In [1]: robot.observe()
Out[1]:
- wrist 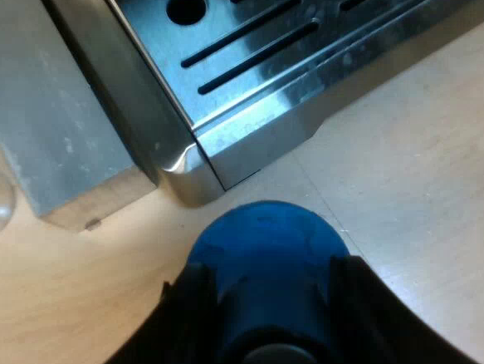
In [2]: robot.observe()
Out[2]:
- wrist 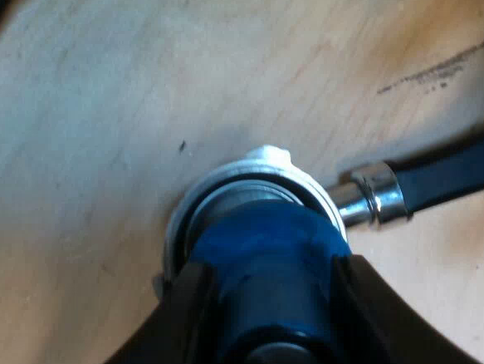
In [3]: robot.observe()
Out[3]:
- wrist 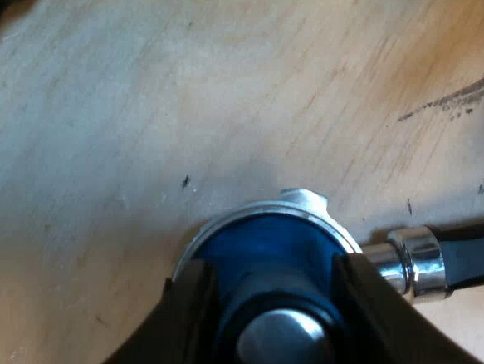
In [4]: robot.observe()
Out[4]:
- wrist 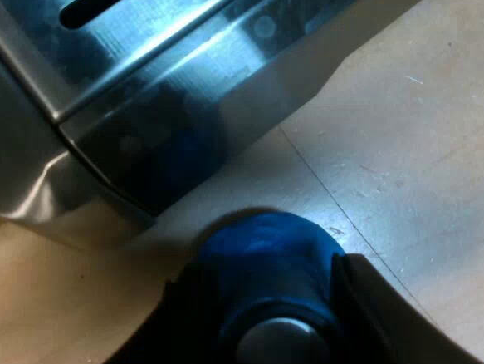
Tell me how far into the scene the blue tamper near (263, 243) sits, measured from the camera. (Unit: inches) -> 5.3 in
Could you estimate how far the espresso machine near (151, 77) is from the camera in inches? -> 4.0 in
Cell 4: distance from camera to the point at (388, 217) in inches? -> 6.3 in
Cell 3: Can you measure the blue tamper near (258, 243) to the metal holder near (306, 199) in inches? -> 1.0 in
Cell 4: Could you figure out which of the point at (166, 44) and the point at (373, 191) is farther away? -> The point at (373, 191)
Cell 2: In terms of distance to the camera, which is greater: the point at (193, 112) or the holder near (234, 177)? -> The point at (193, 112)
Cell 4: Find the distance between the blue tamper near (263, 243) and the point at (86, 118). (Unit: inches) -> 2.3 in
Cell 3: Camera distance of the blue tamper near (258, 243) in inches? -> 5.4 in
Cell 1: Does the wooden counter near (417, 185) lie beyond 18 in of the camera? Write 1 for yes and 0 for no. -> 0
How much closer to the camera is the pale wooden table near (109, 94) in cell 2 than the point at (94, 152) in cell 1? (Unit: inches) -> 1.6 in
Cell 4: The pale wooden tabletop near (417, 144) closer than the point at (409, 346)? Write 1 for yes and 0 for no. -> 0
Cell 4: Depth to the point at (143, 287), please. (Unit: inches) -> 6.0 in
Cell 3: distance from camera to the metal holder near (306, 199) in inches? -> 6.1 in
